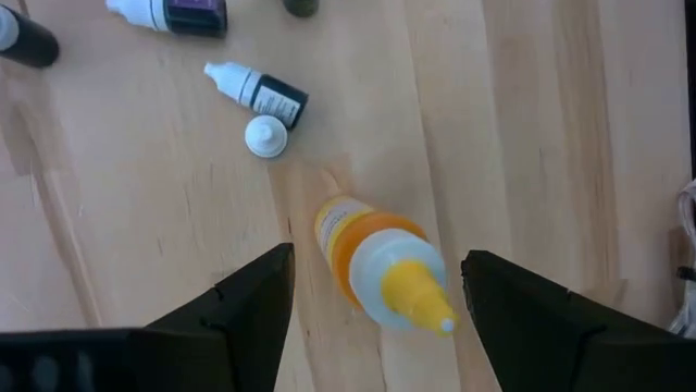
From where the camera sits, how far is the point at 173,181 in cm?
17.2

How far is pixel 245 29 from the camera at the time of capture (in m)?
0.17

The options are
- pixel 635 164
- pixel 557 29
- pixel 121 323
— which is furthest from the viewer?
pixel 635 164

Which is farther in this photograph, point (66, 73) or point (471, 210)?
point (471, 210)

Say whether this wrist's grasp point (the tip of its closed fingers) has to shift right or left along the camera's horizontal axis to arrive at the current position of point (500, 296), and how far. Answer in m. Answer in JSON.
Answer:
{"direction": "right", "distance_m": 0.026}

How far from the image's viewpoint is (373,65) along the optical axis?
186 millimetres

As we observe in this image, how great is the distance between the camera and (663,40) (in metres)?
0.22

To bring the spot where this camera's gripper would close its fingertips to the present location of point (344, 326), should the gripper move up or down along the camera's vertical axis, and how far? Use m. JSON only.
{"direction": "down", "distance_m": 0.052}

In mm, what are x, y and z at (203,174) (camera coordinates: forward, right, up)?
(175, -73, 12)

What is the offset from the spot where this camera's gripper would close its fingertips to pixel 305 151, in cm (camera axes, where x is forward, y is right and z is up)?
(7.4, -3.4, 4.4)

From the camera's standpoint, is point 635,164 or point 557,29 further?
point 635,164

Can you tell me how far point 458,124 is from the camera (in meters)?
0.20

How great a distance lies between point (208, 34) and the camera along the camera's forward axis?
0.523 feet

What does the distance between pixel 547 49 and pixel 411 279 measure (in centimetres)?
18.8

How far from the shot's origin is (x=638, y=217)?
0.762ft

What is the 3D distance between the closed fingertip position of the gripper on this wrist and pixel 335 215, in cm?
4.4

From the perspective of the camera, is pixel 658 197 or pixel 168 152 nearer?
pixel 168 152

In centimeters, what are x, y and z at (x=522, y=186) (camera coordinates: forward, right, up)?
(21.2, 10.4, 0.8)

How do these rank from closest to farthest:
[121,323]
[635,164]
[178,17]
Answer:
[178,17]
[121,323]
[635,164]

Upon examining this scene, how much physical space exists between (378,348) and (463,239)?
0.08m

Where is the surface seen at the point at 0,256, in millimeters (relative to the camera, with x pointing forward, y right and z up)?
(160, -161, -26)

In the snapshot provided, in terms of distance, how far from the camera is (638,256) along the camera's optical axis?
0.773 ft

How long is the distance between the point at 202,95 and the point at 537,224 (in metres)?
0.20

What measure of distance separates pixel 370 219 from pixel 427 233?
9.3 cm

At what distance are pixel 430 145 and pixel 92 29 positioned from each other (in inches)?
6.80

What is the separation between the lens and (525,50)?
0.667ft

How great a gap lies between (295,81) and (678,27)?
0.807 feet
